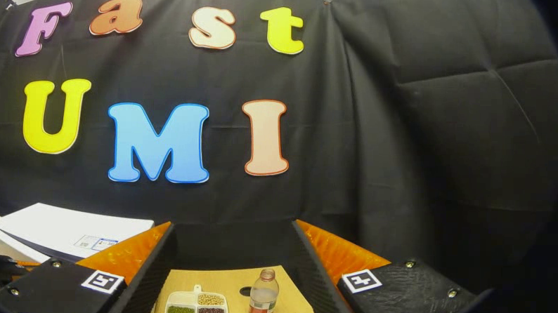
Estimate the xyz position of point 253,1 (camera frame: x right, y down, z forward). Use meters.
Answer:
(-0.079, -0.814, 0.803)

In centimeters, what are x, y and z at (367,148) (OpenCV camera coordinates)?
(31.0, -2.4, 73.5)

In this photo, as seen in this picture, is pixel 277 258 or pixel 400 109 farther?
pixel 277 258

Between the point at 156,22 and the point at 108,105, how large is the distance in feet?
1.396

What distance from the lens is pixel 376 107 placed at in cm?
72.0

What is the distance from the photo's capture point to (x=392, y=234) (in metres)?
0.613

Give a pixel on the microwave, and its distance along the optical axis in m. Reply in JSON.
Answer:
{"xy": [65, 229], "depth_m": 0.322}

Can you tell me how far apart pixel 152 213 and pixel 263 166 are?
44.4 centimetres

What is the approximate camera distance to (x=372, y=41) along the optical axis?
694 millimetres

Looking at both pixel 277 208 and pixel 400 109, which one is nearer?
pixel 400 109

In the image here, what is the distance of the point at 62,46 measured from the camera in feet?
1.450

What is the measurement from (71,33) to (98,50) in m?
0.190

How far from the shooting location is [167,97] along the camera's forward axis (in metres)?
0.674

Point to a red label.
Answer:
[261,311]

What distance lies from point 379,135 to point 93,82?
1.018m

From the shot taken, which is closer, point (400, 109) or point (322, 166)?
point (400, 109)

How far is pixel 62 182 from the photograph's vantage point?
1.669 feet

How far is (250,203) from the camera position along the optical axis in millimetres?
806

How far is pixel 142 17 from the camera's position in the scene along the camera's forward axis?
59.7 centimetres
